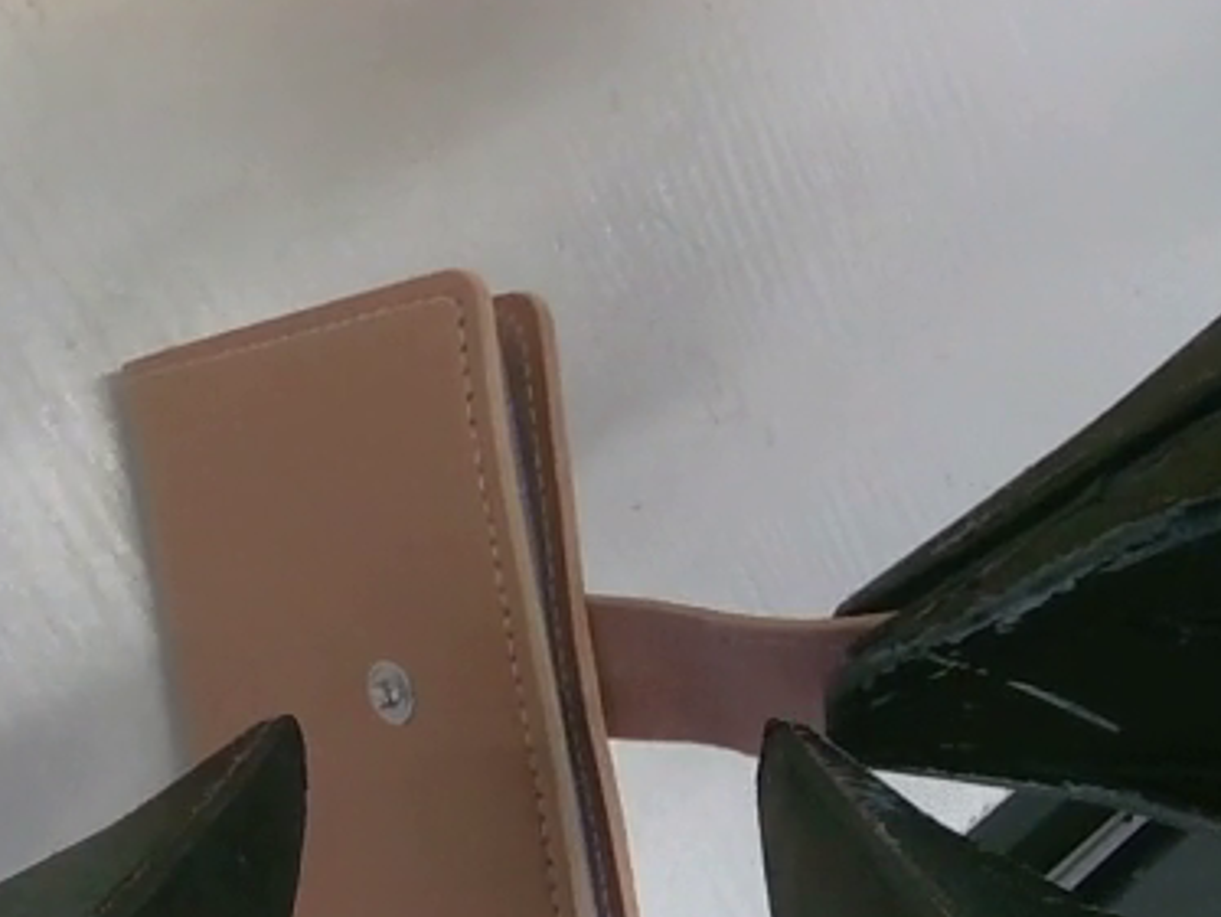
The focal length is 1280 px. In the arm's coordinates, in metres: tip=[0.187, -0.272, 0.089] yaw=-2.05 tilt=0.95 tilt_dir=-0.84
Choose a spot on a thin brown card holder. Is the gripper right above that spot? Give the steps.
Thin brown card holder: at (350, 465)
Where the gripper would land: (427, 726)
Gap right in the image ≈ -0.007 m
Gap up in the image ≈ 0.036 m
Image right, in the arm's axes = (cos(yaw), sin(yaw)) = (cos(-2.05), sin(-2.05)) = (-0.461, -0.887)
Image up, in the arm's axes = (-sin(yaw), cos(yaw)) = (0.887, -0.461)
Move = gap right * image right + gap up * image up = -0.007 * (-0.461, -0.887) + 0.036 * (0.887, -0.461) = (0.035, -0.010) m
Target = tip + move = (0.187, -0.272) + (0.035, -0.010) = (0.222, -0.282) m
Length of the move = sqrt(0.035^2 + (-0.010)^2) = 0.036 m
Lined up (within 0.02 m)? 0.036 >= 0.02, so no
